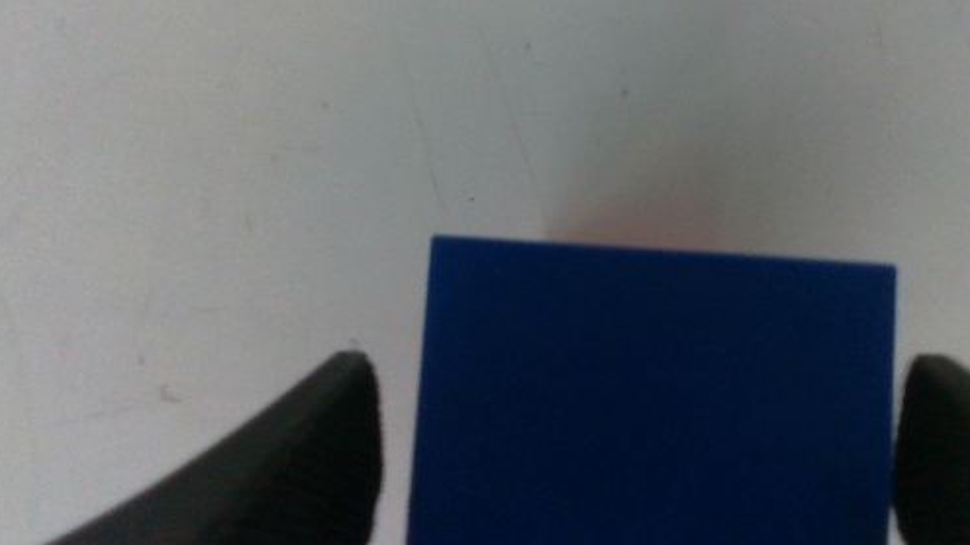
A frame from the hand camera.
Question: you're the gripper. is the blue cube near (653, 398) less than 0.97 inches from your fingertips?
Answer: yes

